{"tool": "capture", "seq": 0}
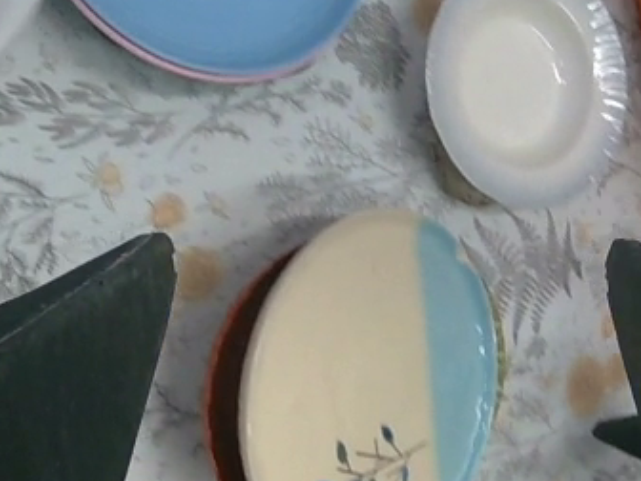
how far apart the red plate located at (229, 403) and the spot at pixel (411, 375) 12.1 cm
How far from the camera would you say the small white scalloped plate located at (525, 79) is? 53.5 cm
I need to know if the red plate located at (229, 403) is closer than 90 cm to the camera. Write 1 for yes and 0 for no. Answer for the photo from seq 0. 1
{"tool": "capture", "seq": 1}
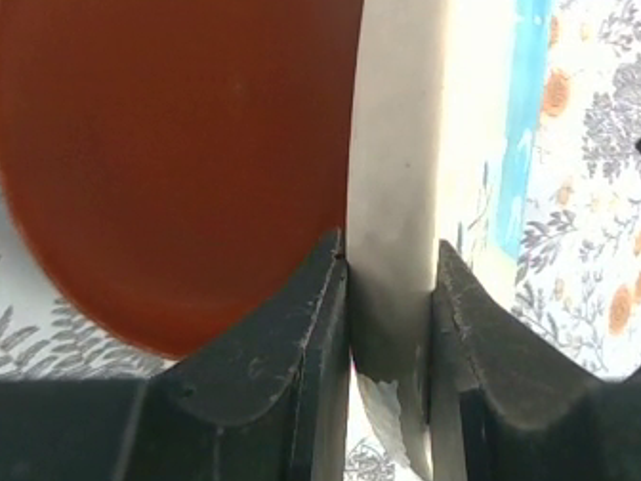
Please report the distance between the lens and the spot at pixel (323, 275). 11.9 cm
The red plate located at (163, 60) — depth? 22.5 cm
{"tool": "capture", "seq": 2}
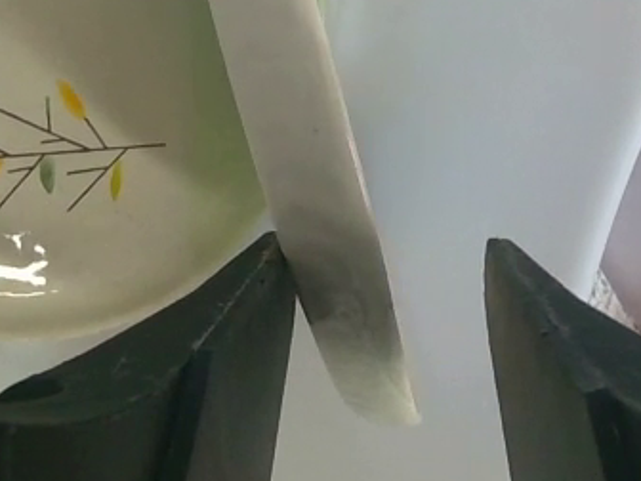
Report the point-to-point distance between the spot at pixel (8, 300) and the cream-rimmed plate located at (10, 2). 9.3 cm
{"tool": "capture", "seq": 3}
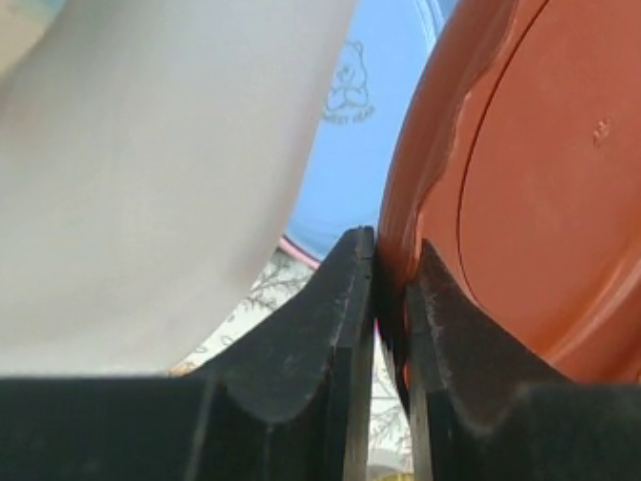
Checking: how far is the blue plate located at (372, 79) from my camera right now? 40.8 cm
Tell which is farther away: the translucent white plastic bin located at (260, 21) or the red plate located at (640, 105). the translucent white plastic bin
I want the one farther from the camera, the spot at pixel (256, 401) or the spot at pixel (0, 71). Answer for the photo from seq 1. the spot at pixel (0, 71)
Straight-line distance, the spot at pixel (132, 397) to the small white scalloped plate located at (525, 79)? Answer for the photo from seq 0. 46.4 cm
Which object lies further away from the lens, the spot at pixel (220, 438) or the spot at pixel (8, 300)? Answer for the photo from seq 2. the spot at pixel (8, 300)
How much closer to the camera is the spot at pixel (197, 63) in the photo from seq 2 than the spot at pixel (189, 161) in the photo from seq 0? 16.1 cm
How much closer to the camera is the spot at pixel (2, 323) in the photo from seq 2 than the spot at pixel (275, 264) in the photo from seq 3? 15.1 cm
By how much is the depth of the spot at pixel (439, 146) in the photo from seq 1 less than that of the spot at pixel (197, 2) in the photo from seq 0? 30.7 cm
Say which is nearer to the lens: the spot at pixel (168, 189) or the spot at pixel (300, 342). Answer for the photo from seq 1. the spot at pixel (300, 342)
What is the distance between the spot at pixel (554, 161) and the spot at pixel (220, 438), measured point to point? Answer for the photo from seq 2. 21.2 cm
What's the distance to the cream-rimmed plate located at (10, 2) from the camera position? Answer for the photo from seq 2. 22.6 cm
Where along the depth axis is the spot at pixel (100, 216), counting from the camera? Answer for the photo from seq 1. 22.0 cm
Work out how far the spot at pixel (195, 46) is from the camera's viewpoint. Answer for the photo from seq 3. 26.0 cm
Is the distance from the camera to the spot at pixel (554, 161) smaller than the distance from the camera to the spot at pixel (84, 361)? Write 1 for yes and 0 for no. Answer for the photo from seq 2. 0
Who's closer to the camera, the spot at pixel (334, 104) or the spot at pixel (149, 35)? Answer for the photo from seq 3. the spot at pixel (149, 35)
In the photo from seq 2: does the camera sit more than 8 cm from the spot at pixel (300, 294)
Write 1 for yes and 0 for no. 1
